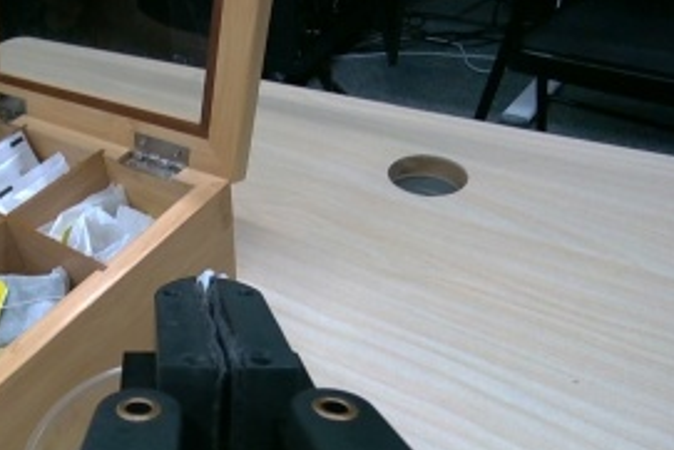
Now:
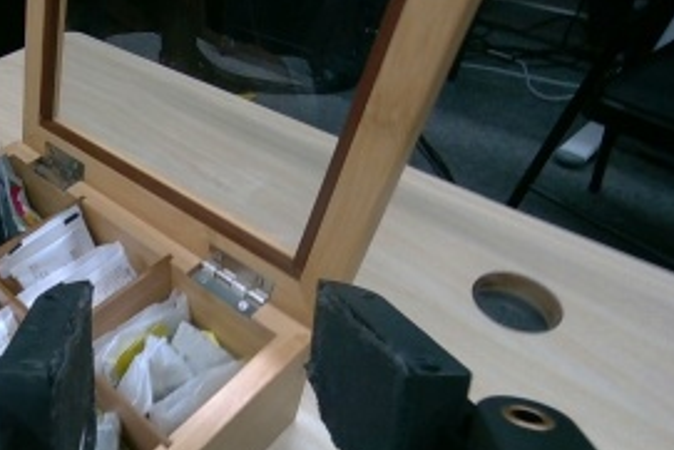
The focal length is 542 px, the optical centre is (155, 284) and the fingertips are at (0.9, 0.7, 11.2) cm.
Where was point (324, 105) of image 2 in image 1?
out of view
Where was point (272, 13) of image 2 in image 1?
out of view
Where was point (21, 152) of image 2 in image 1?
out of view
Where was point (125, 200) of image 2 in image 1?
[61, 119]
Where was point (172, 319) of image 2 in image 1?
[111, 201]
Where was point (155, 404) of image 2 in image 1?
[96, 252]
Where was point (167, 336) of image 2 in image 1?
[107, 211]
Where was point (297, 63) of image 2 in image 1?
out of view
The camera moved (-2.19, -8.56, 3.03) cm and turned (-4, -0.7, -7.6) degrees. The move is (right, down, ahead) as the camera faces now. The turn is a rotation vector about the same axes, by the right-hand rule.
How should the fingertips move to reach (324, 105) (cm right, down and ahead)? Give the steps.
In image 1: out of view, so can't triangulate
Estimated depth: about 21.0 cm
Right of the camera = (x - centre x) * depth / focal length = (324 - 155) * 21.0 / 542 = 6.5 cm
Down from the camera = (y - centre y) * depth / focal length = (105 - 284) * 21.0 / 542 = -6.9 cm
Offset = (right, down, depth) - fingertips = (6.5, -6.9, 21.0) - (0.9, 0.7, 11.2) = (5.6, -7.6, 9.8) cm
Between the fingers? no
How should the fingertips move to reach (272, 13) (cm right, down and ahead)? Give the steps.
In image 1: out of view, so can't triangulate
Estimated depth: about 21.4 cm
Right of the camera = (x - centre x) * depth / focal length = (272 - 155) * 21.4 / 542 = 4.6 cm
Down from the camera = (y - centre y) * depth / focal length = (13 - 284) * 21.4 / 542 = -10.7 cm
Offset = (right, down, depth) - fingertips = (4.6, -10.7, 21.4) - (0.9, 0.7, 11.2) = (3.7, -11.4, 10.2) cm
Between the fingers? no
